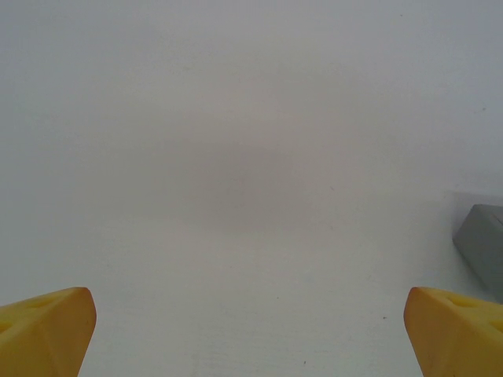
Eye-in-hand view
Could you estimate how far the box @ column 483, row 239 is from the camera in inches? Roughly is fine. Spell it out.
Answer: Nine inches.
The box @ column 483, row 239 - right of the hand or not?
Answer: Yep.
